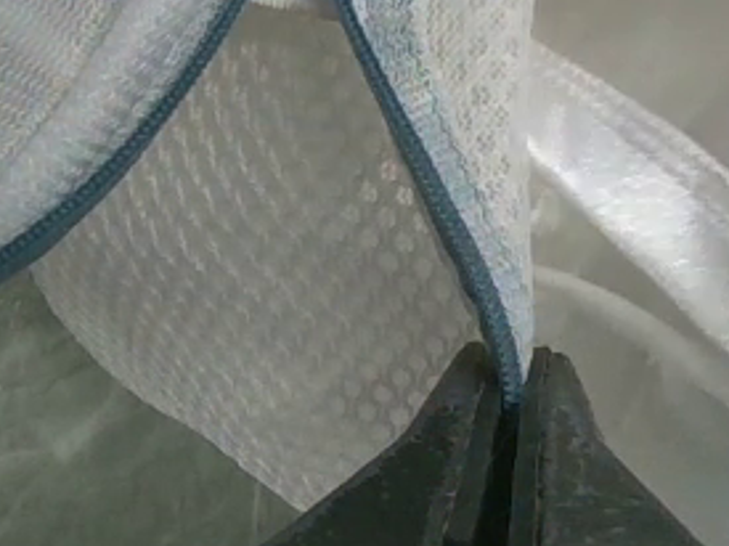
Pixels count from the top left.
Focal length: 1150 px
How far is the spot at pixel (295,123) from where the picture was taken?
6.3 inches.
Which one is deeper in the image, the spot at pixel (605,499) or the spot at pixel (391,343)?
The spot at pixel (391,343).
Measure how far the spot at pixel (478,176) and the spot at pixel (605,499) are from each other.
2.2 inches.
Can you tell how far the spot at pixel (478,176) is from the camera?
5.4 inches.
